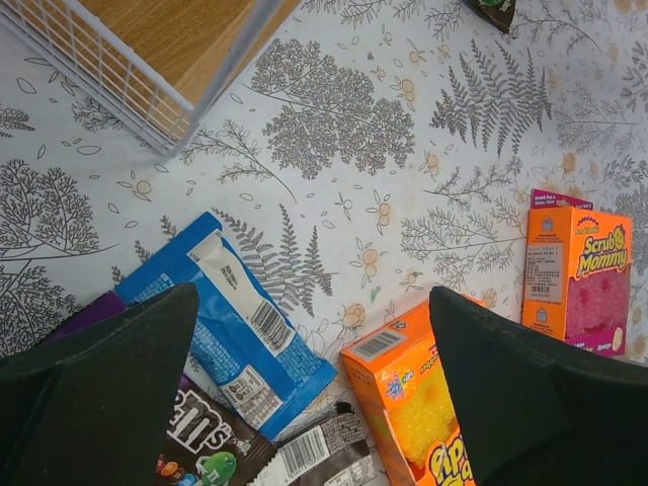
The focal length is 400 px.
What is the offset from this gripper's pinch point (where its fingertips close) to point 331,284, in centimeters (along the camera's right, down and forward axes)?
(1.2, 0.8, 12.4)

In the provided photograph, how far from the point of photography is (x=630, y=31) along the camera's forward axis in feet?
1.433

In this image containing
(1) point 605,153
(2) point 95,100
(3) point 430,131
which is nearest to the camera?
(2) point 95,100

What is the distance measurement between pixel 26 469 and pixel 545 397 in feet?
0.307

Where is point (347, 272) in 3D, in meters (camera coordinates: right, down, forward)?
(0.022, 0.018, 0.279)

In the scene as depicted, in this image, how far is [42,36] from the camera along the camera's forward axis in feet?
0.623

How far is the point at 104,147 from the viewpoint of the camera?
208 millimetres

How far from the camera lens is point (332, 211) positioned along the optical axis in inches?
10.70

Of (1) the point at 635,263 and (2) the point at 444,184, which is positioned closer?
(2) the point at 444,184

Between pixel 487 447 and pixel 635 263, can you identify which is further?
pixel 635 263

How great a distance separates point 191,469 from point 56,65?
224 mm

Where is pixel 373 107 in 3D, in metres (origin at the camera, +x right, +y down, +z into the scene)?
(0.041, -0.100, 0.284)

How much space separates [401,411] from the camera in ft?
0.838

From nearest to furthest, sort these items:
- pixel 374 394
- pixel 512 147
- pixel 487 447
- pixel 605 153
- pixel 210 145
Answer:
pixel 487 447 → pixel 210 145 → pixel 374 394 → pixel 512 147 → pixel 605 153

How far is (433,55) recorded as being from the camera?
0.309 meters

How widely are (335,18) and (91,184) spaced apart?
7.47 inches

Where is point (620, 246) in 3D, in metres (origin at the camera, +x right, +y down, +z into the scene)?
(0.284, 0.000, 0.367)

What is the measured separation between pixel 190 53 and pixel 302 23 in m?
0.084

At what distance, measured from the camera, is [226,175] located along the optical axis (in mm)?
238

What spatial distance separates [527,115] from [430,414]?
0.912 feet

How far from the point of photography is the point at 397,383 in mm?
249

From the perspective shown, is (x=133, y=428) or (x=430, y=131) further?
(x=430, y=131)

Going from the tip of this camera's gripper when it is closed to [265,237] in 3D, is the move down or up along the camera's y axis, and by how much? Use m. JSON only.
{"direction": "up", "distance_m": 0.024}

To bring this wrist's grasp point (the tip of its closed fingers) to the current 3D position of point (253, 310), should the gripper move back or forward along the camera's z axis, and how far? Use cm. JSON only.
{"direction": "forward", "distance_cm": 8.2}

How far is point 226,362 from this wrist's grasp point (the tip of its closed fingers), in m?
0.098

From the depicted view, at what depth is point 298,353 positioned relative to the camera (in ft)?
0.824

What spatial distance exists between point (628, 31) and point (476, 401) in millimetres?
526
